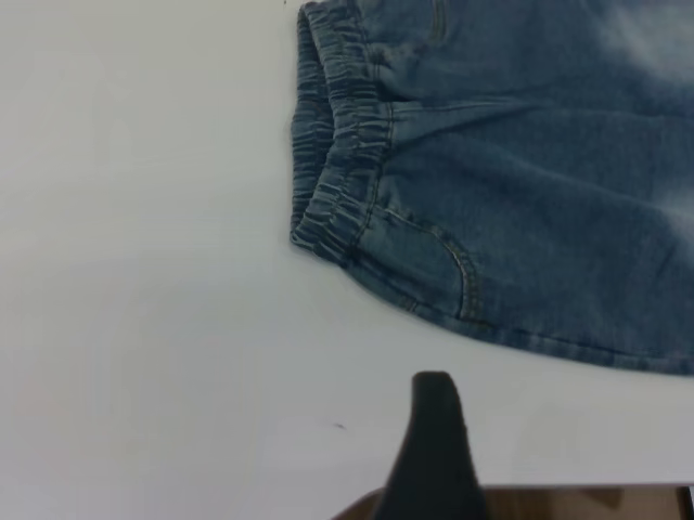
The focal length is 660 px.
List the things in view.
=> In view are a blue denim garment, a white tabletop, a dark gripper part and a strip of brown at the bottom.
The waistband seen at <337, 163> is how far from the camera? [cm] Roughly is fine. Number only.
=> 43
Where along the depth axis is the spot at <556, 385>, counting from the camera? [cm] Roughly is fine. Number only.
=> 40
Tell me whether the spot at <120, 37> is closer to the camera than the spot at <455, 338>. Answer yes or no.
=> no
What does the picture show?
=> A blue denim garment with an elastic waistband lies on a white surface, with a blurry dark gripper part at the bottom edge.
